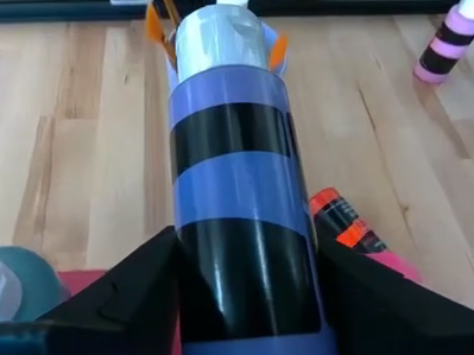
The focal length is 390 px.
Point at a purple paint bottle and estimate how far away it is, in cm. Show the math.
Location: (463, 23)
Opposite edges: (442, 22), (471, 41)
Apparent span = sqrt((471 - 442)**2 + (41 - 22)**2) = 35 px
Actual span ~ 3.3 cm
Depth = focal length * actual span / apparent span = 390 * 3.3 / 35 = 36.8 cm
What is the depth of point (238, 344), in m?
0.073
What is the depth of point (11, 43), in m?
0.424
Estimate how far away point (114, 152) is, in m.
0.351
